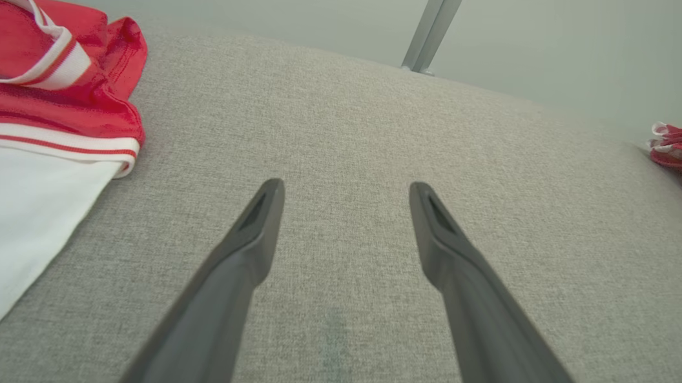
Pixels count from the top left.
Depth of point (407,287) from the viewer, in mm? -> 171
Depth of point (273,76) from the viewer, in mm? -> 268
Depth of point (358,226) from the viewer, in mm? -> 186
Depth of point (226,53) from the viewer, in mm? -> 273
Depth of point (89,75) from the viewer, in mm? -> 155
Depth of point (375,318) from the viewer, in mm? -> 156
